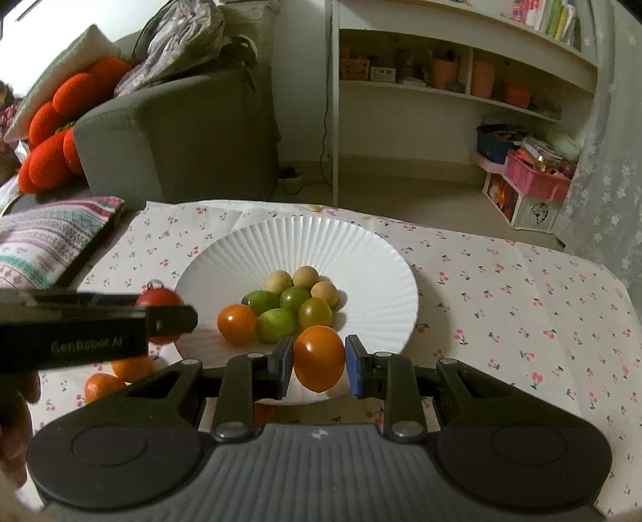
- I'm trying to figure out if pixel 258,192 or pixel 305,256 is closer to the camera. Which?
- Pixel 305,256 is nearer.
- Pixel 156,65 or pixel 147,489, which one's closer?
- Pixel 147,489, by the look of it.
- is pixel 416,470 closer than 9 cm to the camera
Yes or no?
- yes
- Work out whether pixel 406,404 or pixel 162,239 is the more distant one.
- Pixel 162,239, it's more distant.
- How far is pixel 162,239 to pixel 305,256?
- Straight line: 22.0 cm.
